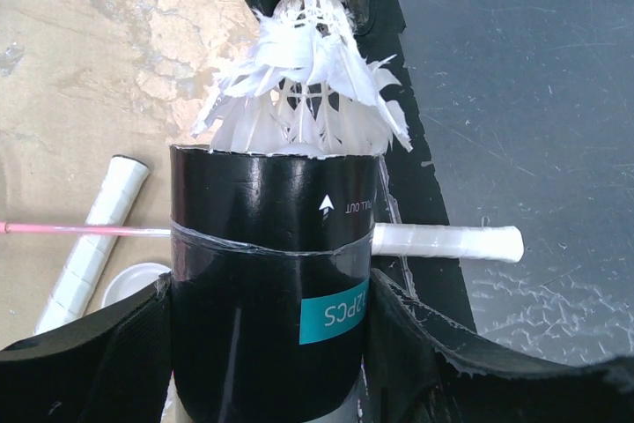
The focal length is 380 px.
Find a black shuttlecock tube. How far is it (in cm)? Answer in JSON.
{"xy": [272, 215], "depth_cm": 9.2}
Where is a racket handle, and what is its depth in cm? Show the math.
Position in the image: (400, 240)
Opposite edges: (447, 258), (448, 227)
Apparent size = √((448 − 447)² + (258 − 227)²) = 31 px
True size ≈ 2.5 cm
Depth = focal length × true size ÷ apparent size = 380 × 2.5 ÷ 31 = 30.6 cm
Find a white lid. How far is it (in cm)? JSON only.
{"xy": [140, 273], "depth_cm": 30.2}
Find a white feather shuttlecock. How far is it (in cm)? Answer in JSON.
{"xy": [296, 96], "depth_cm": 10.4}
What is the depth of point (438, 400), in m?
0.079
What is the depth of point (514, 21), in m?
0.402
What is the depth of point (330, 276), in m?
0.100
